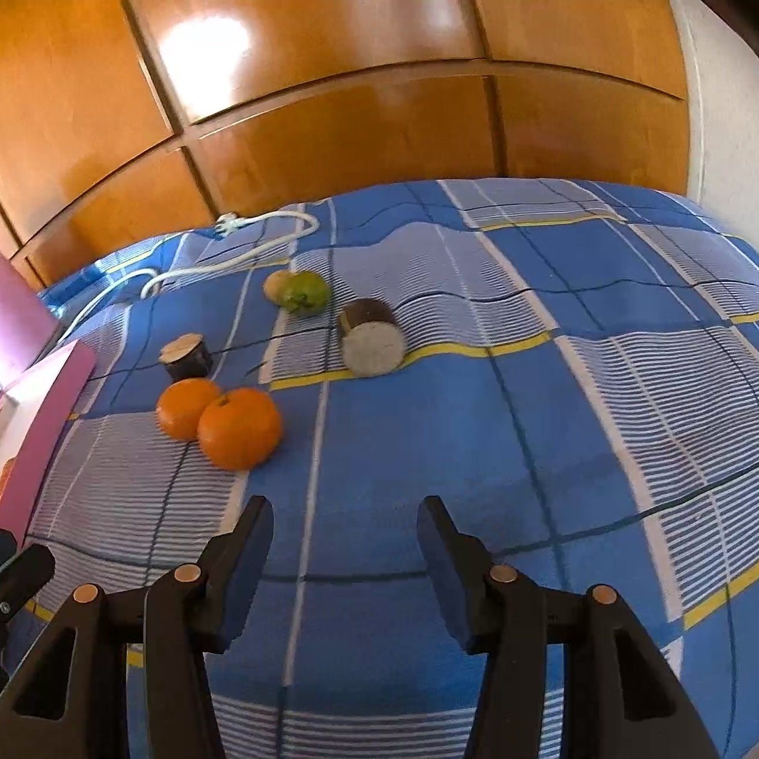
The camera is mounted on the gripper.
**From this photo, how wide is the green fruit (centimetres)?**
3.2

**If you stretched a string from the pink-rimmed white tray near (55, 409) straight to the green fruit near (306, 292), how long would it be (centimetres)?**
22.4

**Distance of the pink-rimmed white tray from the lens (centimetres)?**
22.2

